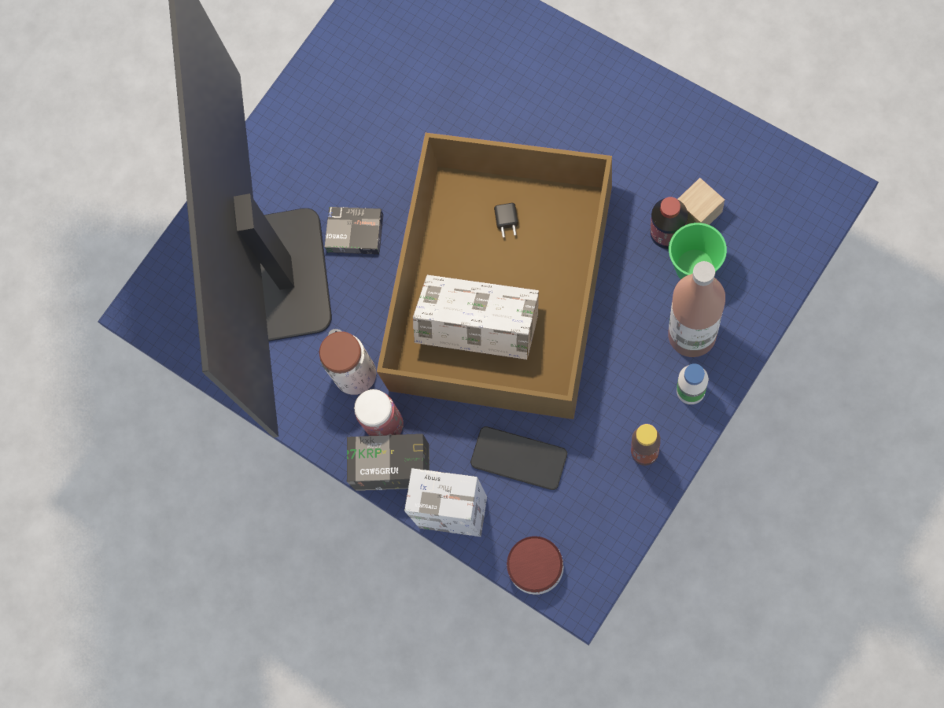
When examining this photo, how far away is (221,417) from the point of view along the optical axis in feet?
9.52

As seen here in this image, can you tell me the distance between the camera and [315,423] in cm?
222.2

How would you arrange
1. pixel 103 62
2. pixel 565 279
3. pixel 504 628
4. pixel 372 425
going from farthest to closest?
1. pixel 103 62
2. pixel 504 628
3. pixel 565 279
4. pixel 372 425

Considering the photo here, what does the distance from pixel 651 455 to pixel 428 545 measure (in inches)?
32.36

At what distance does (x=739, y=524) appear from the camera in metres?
2.73

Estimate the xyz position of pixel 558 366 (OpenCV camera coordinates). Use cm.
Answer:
(13.7, 2.1, 220.5)

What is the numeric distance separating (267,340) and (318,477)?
0.78m

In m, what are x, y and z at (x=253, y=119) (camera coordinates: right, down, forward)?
(-0.375, -0.402, 2.381)

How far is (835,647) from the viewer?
2.65 meters

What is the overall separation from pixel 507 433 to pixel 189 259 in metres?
0.62

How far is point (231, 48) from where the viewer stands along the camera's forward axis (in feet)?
10.30

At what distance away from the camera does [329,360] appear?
6.896ft

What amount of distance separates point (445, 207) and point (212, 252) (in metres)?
0.56

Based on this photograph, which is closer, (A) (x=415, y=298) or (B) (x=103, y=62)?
(A) (x=415, y=298)

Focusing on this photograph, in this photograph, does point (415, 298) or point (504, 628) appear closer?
point (415, 298)

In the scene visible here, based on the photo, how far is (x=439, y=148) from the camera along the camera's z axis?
2244 millimetres

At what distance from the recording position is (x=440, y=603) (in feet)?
9.02
